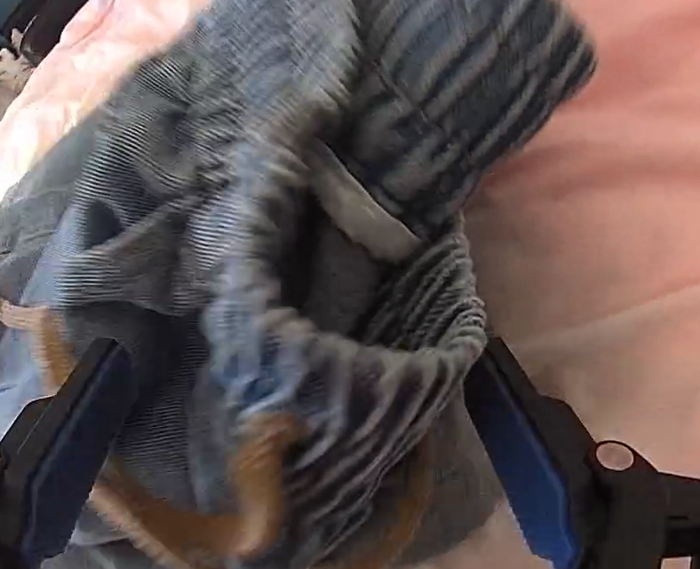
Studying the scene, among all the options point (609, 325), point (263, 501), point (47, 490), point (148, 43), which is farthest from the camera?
point (148, 43)

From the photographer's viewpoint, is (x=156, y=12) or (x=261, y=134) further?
(x=156, y=12)

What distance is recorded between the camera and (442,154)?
0.100 m

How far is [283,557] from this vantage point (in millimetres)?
99

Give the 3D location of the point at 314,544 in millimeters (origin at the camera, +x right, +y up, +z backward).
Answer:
(-6, -52, -99)

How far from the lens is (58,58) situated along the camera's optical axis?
46.5cm

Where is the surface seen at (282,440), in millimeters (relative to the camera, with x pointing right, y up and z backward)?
(-10, -25, -85)

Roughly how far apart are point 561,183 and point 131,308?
115 millimetres

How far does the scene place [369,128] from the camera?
0.319ft

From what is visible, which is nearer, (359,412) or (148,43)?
(359,412)

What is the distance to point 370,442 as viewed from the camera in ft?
0.289

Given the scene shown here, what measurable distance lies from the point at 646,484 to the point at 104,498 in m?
0.097

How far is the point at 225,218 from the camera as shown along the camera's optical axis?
0.091 m

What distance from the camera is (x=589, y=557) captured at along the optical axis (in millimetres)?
62

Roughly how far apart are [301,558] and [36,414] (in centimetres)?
5.8

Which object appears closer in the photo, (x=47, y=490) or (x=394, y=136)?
(x=47, y=490)

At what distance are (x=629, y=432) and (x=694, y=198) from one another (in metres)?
0.060

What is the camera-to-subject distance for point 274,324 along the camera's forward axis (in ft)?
0.266

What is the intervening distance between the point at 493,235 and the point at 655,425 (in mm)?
69

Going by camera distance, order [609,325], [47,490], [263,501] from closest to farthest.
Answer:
1. [47,490]
2. [263,501]
3. [609,325]

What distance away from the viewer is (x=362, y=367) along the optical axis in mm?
82

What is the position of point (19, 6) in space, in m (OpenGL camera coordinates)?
(-0.953, 0.782, -1.217)
